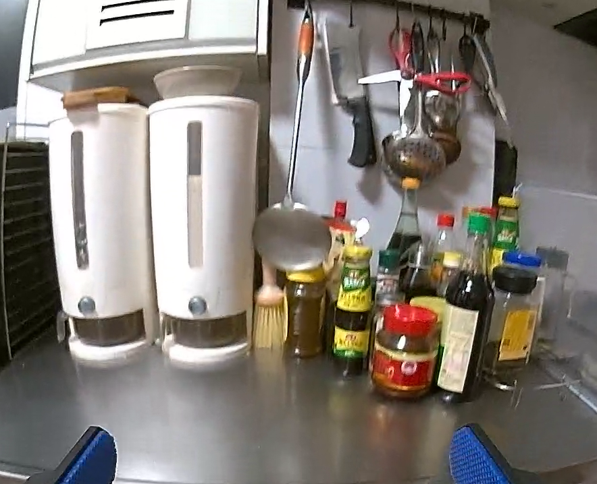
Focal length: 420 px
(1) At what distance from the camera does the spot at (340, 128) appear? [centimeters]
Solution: 74.5 centimetres
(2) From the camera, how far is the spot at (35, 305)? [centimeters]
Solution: 64.2 centimetres
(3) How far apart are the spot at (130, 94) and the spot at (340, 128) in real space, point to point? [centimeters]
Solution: 37.1 centimetres
